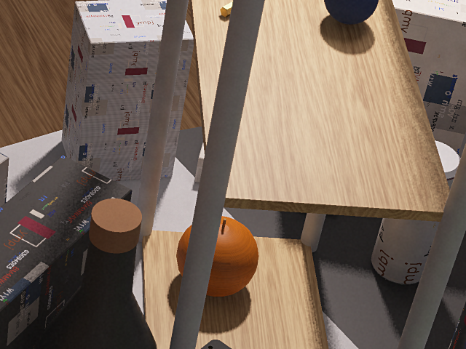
How far does the box @ (119, 86) lie from the point of view of this shot, in millimetres? A rough figure will do. -> ~1229 millimeters
what is distance of point (413, 341) to the camera
Use millimetres. A rough figure will do. -> ~916 millimeters
How far does point (412, 339) lie from the point of view of this shot, in millimetres? A rough figure will do. -> ~916 millimeters
Tell me if point (218, 293) is nearer to the camera than 680 millimeters. -> No
What's the depth to point (172, 27), in millimetres? A rough figure will do. -> ~1097 millimeters
Please tell me the depth of point (359, 220) as seen from the camera. Use millimetres. A rough figure will do. -> ~1317 millimeters
Point (252, 312) and point (196, 208): which of them is farther from the lens? -> Point (252, 312)
